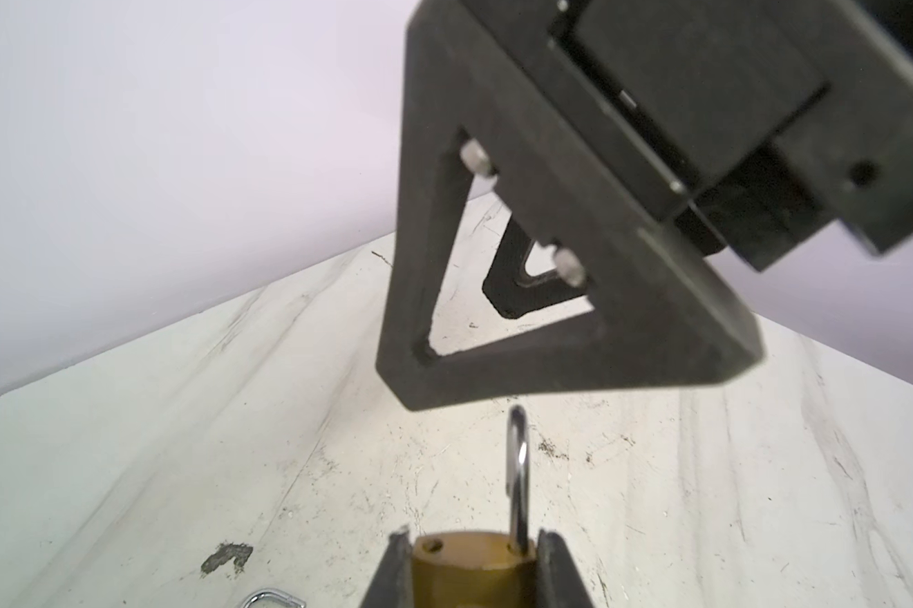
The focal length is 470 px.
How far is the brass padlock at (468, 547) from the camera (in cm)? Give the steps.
Physical size ≈ 2.2 cm
Edge pixels: (413, 547), (535, 547)
Size in pixels = 535 - 413 = 122 px
Distance from the camera = focal length * physical size / size in pixels = 470 * 2.2 / 122 = 8.5 cm
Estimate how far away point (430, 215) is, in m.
0.087
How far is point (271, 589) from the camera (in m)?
0.309
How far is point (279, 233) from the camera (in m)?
0.582
